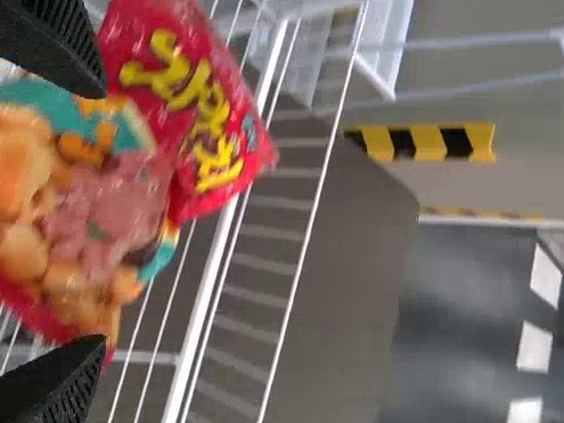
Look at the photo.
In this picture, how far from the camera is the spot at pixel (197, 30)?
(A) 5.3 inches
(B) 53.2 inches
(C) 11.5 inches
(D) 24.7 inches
C
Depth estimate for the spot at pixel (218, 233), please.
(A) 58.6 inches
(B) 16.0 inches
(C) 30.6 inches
B
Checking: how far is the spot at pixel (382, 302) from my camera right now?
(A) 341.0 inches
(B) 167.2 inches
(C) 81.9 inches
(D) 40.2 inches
D
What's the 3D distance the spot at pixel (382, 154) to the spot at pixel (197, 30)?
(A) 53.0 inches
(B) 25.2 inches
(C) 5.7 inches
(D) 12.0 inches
A
